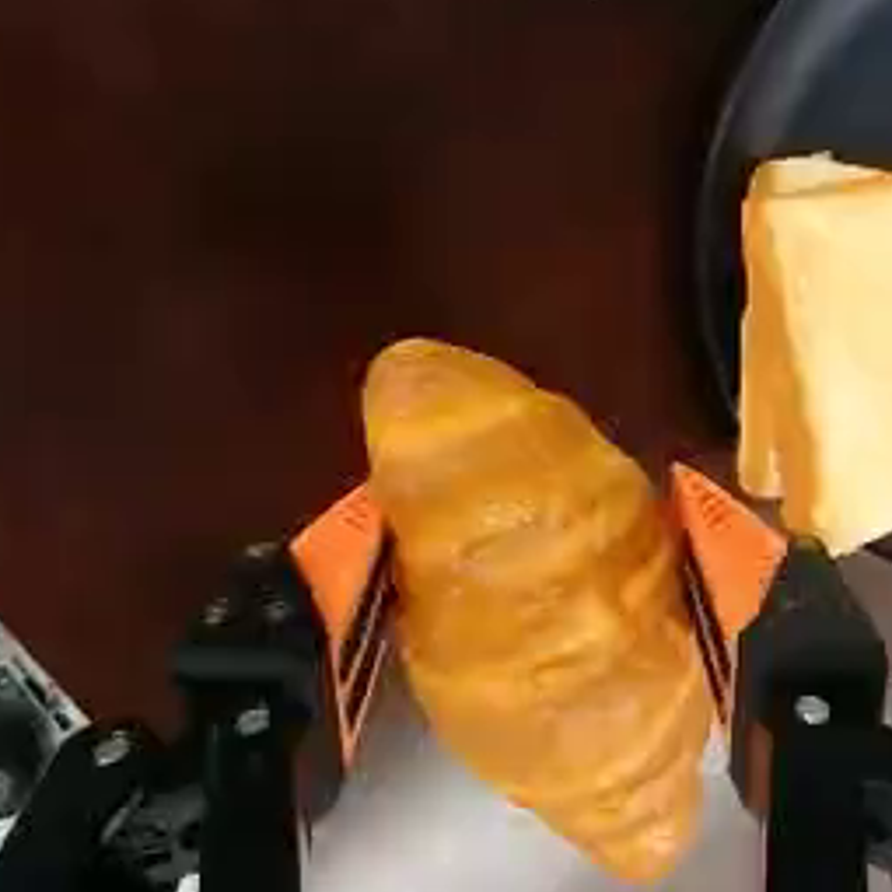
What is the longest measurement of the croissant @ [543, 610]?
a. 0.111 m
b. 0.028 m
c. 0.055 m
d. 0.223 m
a
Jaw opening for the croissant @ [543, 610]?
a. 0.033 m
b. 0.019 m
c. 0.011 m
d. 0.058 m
d
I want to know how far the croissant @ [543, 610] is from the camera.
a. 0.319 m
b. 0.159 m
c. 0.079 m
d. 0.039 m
b
